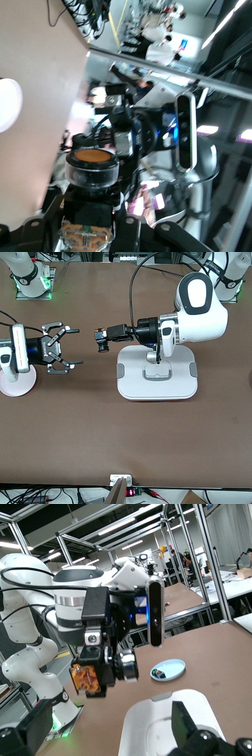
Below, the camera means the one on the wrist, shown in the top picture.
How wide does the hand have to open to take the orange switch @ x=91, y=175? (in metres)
0.033
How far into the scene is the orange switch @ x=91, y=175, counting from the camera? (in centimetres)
12.0
